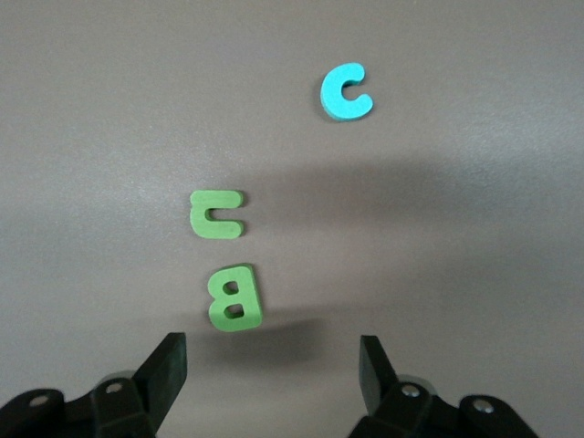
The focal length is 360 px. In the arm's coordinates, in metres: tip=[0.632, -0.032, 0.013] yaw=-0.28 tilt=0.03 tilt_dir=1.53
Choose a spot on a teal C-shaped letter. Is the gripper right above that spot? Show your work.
Teal C-shaped letter: at (343, 109)
Going straight down, the gripper lands at: (275, 342)
Gap right in the image ≈ 0.034 m
Gap up in the image ≈ 0.114 m
Image right, in the arm's axes = (cos(yaw), sin(yaw)) = (cos(-0.28), sin(-0.28)) = (0.961, -0.276)
Image up, in the arm's axes = (-sin(yaw), cos(yaw)) = (0.276, 0.961)
Move = gap right × image right + gap up × image up = 0.034 × (0.961, -0.276) + 0.114 × (0.276, 0.961) = (0.064, 0.100) m
Target = tip + move = (0.632, -0.032) + (0.064, 0.100) = (0.696, 0.068) m
Distance to move = √(0.064² + 0.100²) = 0.119 m
Lined up (within 0.02 m)? 0.119 ≥ 0.02, so no
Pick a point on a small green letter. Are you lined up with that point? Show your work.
Small green letter: at (235, 309)
Going straight down, the gripper lands at: (275, 342)
Gap right in the image ≈ -0.020 m
Gap up in the image ≈ 0.017 m
Image right, in the arm's axes = (cos(yaw), sin(yaw)) = (cos(-0.28), sin(-0.28)) = (0.961, -0.276)
Image up, in the arm's axes = (-sin(yaw), cos(yaw)) = (0.276, 0.961)
Move = gap right × image right + gap up × image up = -0.020 × (0.961, -0.276) + 0.017 × (0.276, 0.961) = (-0.015, 0.022) m
Target = tip + move = (0.632, -0.032) + (-0.015, 0.022) = (0.617, -0.010) m
Distance to move = √((-0.015)² + 0.022²) = 0.027 m
Lined up (within 0.02 m)? 0.027 ≥ 0.02, so no
